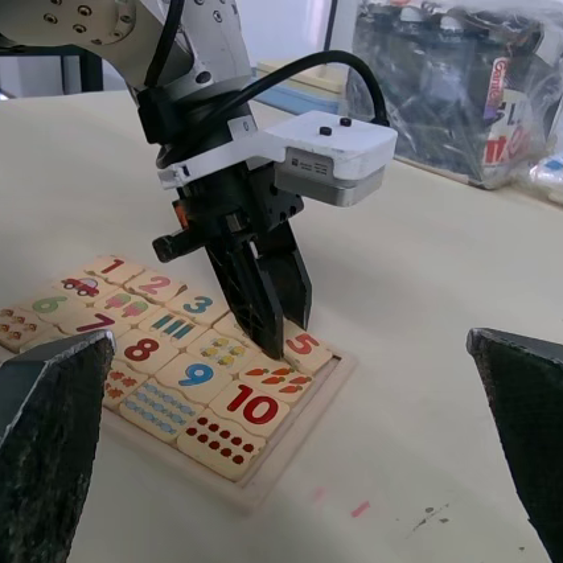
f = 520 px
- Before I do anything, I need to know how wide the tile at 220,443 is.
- 3.6 cm
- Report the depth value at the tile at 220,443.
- 24.5 cm
